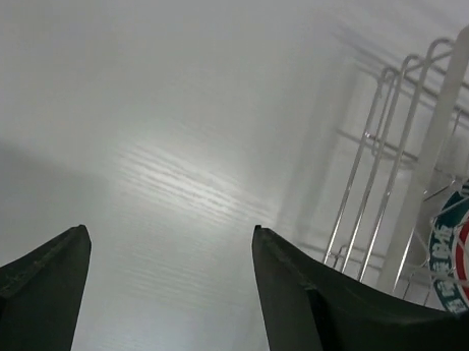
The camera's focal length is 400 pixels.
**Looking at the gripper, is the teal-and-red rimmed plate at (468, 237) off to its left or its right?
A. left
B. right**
B.

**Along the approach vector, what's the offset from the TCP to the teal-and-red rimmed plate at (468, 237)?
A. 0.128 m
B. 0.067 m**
A.

